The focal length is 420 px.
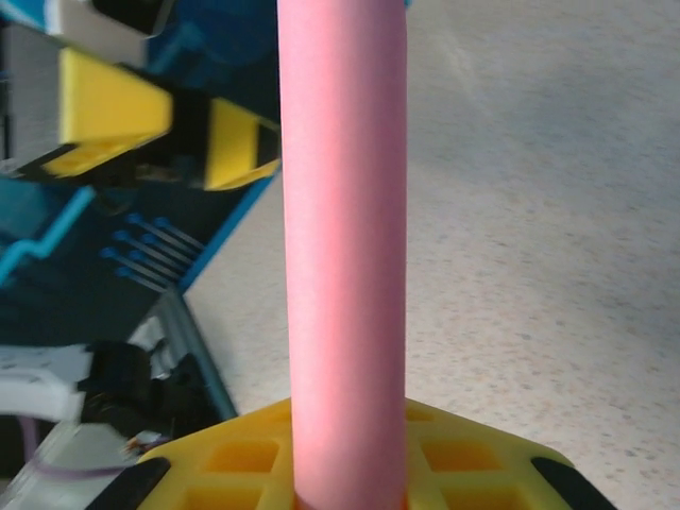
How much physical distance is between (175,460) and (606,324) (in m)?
0.31

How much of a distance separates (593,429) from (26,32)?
0.36 meters

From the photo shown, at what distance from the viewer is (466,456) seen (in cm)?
6.9

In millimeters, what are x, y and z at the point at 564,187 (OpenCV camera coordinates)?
(196, -63, 362)

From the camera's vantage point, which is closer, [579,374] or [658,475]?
[658,475]

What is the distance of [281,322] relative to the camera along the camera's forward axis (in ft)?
1.71

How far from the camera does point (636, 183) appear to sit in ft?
1.06

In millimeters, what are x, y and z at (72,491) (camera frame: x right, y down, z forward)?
(-423, 366, 648)

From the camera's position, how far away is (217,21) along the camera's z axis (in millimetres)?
663

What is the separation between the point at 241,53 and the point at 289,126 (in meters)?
0.74

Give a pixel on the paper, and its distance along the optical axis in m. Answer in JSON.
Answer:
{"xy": [345, 244], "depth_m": 0.052}

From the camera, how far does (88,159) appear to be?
0.17m

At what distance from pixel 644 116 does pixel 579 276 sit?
156mm

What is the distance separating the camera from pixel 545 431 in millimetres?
281

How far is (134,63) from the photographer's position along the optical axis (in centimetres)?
23.5

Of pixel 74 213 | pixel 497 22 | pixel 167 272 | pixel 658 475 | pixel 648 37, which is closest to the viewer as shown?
pixel 658 475

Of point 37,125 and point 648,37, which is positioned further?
point 648,37

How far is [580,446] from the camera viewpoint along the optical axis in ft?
0.87
